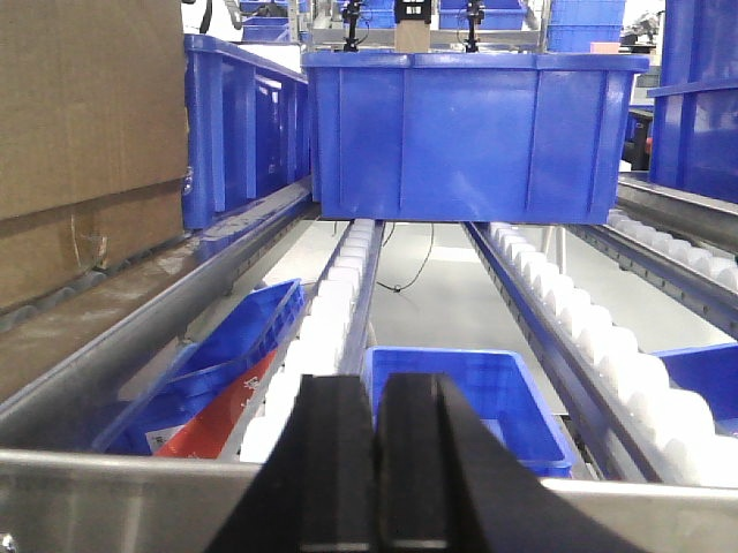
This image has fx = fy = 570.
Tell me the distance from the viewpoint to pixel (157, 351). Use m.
Roughly 0.319 meters.
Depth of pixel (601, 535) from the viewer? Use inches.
Roughly 2.6 inches.
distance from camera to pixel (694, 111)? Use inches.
The camera is 31.0 inches from pixel (694, 111).
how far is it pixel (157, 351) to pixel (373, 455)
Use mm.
roughly 260 millimeters
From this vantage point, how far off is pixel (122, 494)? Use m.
The depth is 0.173 meters.
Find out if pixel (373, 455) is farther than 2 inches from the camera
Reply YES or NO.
YES.
